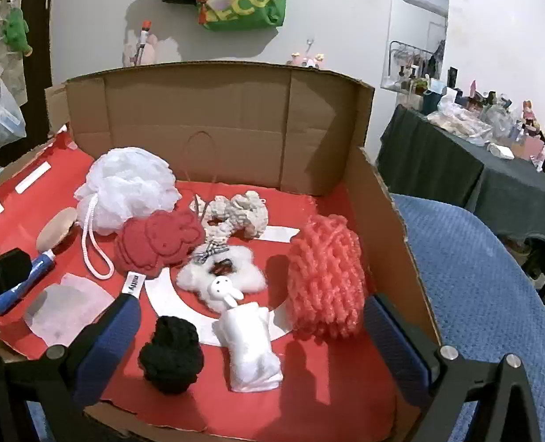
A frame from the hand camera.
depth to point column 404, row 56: 115 in
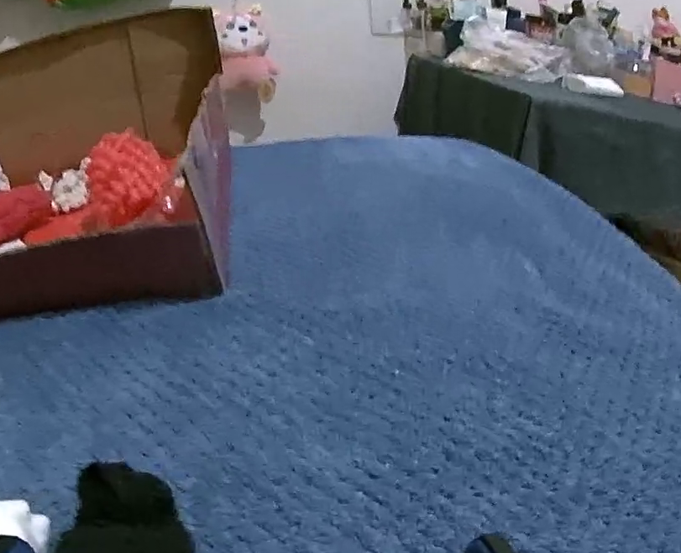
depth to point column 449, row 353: 8 in
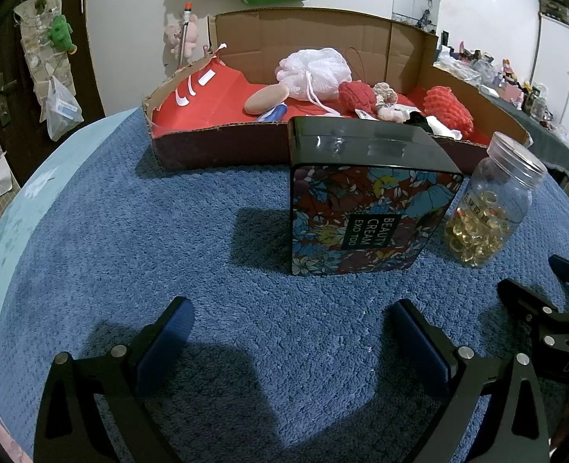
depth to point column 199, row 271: 5 in
